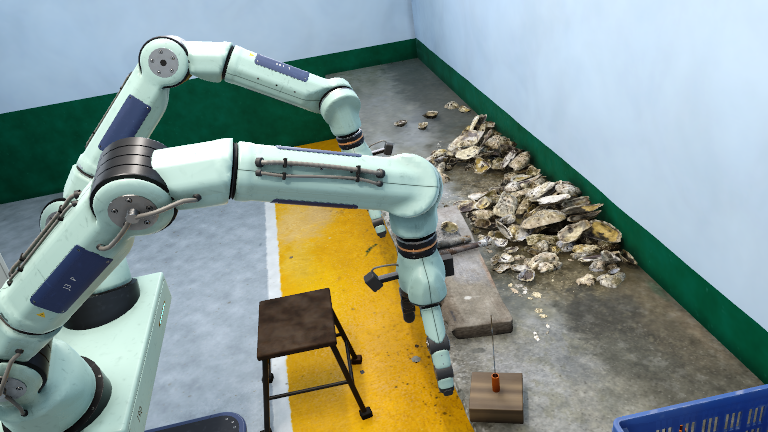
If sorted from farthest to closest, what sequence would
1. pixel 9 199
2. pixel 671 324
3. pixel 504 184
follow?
pixel 9 199
pixel 504 184
pixel 671 324

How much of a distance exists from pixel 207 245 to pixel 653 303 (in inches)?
85.00

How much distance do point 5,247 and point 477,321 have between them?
2.920 m

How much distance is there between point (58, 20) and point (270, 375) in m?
2.610

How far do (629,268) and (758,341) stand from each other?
450 mm

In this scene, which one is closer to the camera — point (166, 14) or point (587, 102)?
point (587, 102)

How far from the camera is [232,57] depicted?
1.264m

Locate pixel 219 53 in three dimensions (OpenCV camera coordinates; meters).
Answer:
(-0.330, -0.326, 1.256)

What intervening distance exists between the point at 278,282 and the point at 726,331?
1781 millimetres

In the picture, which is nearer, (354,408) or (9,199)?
(354,408)

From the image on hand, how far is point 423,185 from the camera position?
2.734 ft

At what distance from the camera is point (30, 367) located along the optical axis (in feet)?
3.029

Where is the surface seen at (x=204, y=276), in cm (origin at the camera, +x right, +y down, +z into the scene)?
(-80.8, 27.2, 281.7)

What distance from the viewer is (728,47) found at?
3.903 feet

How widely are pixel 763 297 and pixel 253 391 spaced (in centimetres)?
153.7

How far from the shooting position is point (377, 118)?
3081 mm

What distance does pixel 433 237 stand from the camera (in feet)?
2.916

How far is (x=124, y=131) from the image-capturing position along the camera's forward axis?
4.162 feet

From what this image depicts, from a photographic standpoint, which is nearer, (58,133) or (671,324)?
(671,324)

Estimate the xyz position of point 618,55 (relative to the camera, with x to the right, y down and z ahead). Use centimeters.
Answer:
(59.5, -40.7, 158.8)

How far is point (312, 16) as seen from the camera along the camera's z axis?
3782mm

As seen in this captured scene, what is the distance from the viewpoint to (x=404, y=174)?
0.829 metres

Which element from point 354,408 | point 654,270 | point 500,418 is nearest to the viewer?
point 500,418
